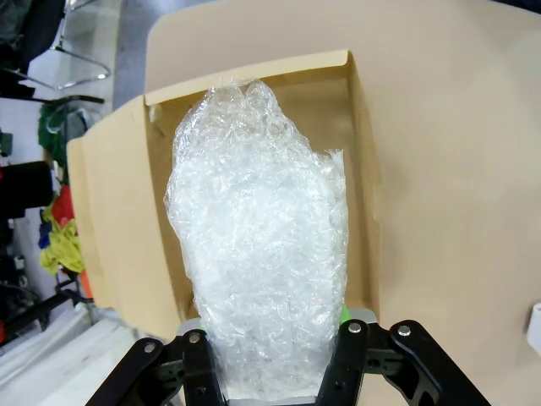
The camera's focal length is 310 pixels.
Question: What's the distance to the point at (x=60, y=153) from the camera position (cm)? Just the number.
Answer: 120.6

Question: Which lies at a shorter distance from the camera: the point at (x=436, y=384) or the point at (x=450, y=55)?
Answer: point at (x=436, y=384)

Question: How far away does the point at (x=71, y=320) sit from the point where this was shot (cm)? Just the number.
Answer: 141.7

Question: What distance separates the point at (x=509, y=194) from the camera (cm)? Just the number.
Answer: 27.0

